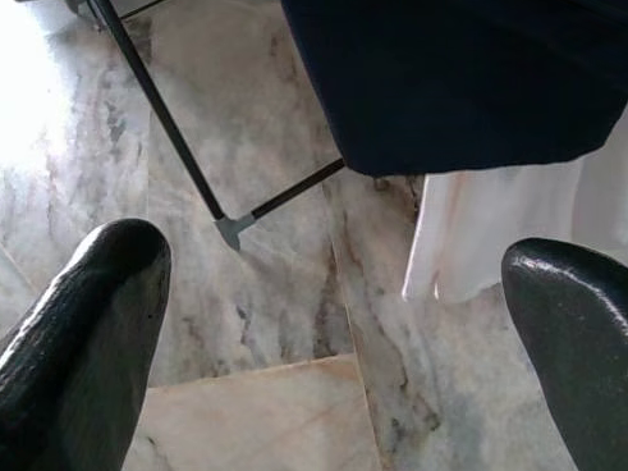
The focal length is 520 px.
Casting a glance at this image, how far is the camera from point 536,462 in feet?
2.172

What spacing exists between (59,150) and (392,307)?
681 mm

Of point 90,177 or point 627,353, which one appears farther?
point 90,177

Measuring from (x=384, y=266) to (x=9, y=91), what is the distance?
0.859m

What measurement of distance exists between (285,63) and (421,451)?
29.37 inches

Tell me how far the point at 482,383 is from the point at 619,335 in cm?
69.7

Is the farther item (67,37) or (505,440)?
(67,37)

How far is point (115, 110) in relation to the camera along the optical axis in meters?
1.007

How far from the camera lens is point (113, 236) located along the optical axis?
85 millimetres

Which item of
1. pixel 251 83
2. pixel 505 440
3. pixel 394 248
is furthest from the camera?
pixel 251 83

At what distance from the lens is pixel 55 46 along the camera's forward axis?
1.118m

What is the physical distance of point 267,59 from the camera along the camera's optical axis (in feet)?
3.434

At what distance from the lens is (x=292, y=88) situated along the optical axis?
1.000 metres

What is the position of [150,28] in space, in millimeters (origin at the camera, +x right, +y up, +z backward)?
(-360, 455, -1123)

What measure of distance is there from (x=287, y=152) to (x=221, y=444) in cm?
48.7

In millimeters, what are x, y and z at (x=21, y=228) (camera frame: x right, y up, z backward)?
(-505, 12, -886)

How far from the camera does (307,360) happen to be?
2.444 ft

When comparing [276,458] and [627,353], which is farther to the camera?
[276,458]

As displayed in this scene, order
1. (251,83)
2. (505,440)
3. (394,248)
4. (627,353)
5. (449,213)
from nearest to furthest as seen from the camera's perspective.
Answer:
(627,353), (449,213), (505,440), (394,248), (251,83)

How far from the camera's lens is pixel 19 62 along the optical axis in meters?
1.103

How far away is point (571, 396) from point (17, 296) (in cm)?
90.5

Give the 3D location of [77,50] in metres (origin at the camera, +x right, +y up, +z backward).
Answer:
(-0.513, 0.401, -1.105)

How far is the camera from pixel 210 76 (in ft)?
3.390
